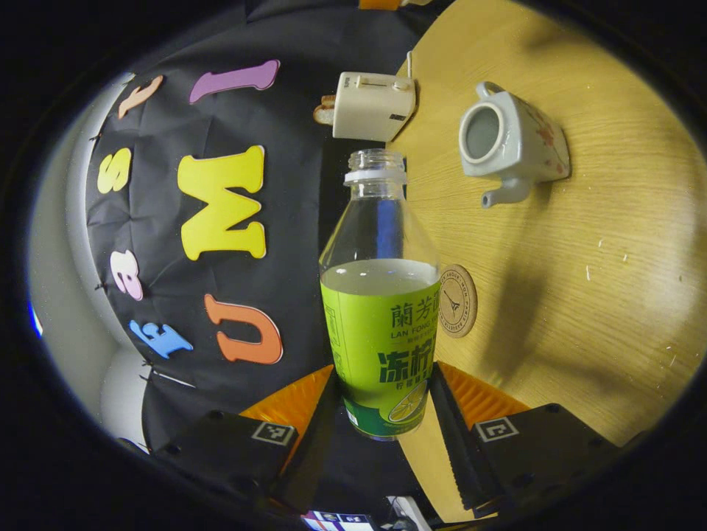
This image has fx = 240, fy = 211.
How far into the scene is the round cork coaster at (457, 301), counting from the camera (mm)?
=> 256
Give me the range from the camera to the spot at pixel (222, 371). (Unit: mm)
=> 752
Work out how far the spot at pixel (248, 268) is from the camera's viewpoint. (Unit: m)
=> 0.644
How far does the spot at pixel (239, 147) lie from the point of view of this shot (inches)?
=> 21.2
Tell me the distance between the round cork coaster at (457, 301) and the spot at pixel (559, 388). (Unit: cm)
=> 16.9
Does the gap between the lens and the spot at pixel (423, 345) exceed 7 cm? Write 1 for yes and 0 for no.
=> 1
